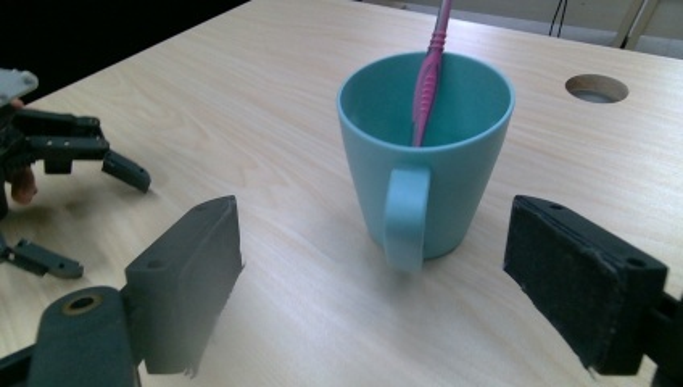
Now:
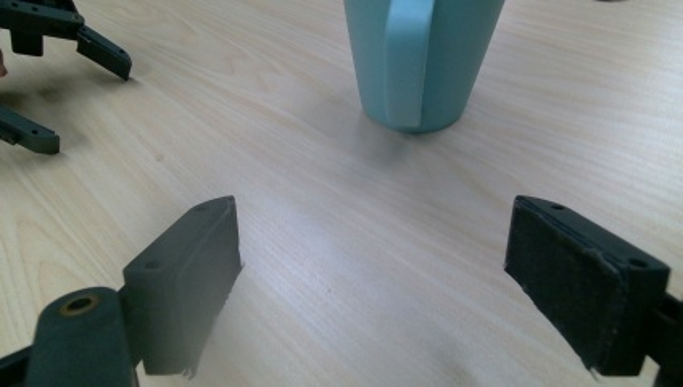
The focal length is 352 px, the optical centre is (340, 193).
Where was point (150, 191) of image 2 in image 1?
hidden
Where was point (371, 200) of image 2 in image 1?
[378, 340]
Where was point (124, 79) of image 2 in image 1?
[144, 192]
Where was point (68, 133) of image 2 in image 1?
[91, 254]
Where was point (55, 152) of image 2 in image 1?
[78, 277]
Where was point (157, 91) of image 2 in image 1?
[173, 205]
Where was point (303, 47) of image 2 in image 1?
[310, 156]
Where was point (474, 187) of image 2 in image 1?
[478, 325]
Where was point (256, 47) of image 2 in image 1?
[266, 155]
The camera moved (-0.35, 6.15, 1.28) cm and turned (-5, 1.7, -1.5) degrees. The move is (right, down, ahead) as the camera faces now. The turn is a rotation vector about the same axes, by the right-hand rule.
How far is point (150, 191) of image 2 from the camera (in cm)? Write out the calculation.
Match in image 1: hidden, so can't triangulate
Depth ≈ 20.8 cm
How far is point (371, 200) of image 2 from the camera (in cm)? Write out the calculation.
Match in image 1: (378, 340)
Lens distortion: small
With the camera's turn undone = (378, 340) rotated by (5, -1.7, 1.5) degrees = (363, 306)
Shift in y = 306 − 200 = 106 px
Pixels from centre = 306 − 193 = 113 px
Depth = (focal length × move down − pixels from centre × move ahead) / shift = (352 × 6.15 − 113 × 1.28) / 106 = (2164.8 − 144.64) / 106 = 2020.16 / 106 = 19.1 cm
